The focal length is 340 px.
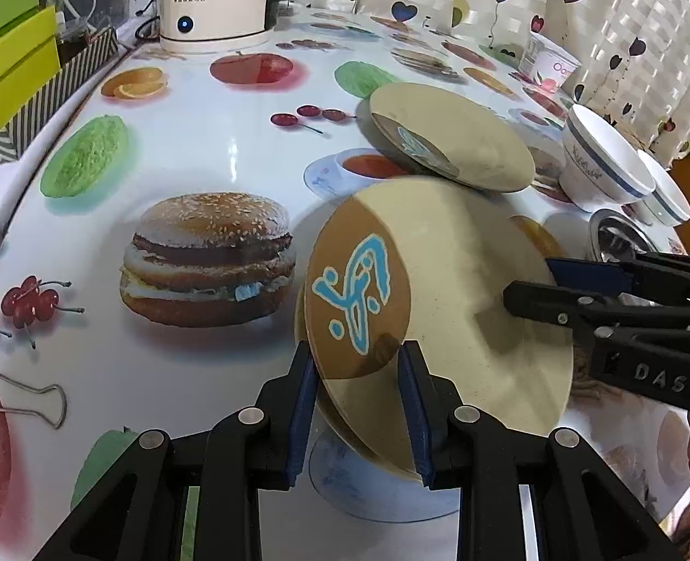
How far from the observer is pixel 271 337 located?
0.491 feet

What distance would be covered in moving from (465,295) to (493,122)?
21.2 cm

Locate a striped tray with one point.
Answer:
(24, 115)

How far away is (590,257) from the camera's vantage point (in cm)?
17.8

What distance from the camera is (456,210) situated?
173 mm

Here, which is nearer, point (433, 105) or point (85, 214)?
point (85, 214)

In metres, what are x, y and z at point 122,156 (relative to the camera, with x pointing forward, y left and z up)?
(0.186, 0.157, 0.084)

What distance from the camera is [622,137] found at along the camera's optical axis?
242 mm

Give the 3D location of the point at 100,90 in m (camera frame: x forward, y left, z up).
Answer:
(0.221, 0.241, 0.180)

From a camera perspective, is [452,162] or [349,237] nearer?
[349,237]

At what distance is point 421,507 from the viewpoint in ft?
0.40

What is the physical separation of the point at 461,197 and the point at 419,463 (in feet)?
0.47

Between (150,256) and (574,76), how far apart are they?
0.78m

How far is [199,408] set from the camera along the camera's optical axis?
12.7cm

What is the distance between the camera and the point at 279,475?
0.213 feet

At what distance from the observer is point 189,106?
0.734ft

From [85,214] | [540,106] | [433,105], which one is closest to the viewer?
[85,214]

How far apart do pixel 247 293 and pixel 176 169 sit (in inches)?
4.07

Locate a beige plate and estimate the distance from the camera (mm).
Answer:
(474,299), 162 mm
